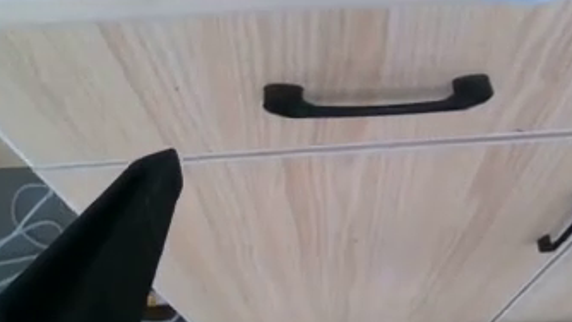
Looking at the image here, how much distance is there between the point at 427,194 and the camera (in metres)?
0.44

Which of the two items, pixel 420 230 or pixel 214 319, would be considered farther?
pixel 214 319

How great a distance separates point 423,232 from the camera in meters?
0.51

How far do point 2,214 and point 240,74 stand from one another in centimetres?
103.6

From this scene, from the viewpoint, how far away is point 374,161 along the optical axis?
0.40 m

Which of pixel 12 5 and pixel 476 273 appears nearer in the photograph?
pixel 12 5

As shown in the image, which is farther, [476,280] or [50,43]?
[476,280]

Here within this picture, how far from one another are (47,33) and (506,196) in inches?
13.69

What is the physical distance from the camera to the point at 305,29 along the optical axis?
28.0 centimetres

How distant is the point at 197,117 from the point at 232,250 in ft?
0.70

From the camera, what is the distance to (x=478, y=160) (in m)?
0.40

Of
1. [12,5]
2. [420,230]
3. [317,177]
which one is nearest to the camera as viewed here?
[12,5]

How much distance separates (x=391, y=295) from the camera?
68.2 cm

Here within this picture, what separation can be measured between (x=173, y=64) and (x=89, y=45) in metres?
0.04

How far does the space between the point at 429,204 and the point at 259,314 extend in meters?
0.33

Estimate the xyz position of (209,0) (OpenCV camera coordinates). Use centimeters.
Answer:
(-3.3, -7.1, 26.3)

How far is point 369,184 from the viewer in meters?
0.42

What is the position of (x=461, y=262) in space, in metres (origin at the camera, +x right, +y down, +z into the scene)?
(0.189, 0.110, 0.593)

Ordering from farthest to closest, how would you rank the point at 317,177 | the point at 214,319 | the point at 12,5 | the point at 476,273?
the point at 214,319, the point at 476,273, the point at 317,177, the point at 12,5

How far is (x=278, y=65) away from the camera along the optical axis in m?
0.30

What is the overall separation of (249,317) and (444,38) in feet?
1.73

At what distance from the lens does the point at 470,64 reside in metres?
0.30

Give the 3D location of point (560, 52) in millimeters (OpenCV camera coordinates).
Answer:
(150, -60, 298)
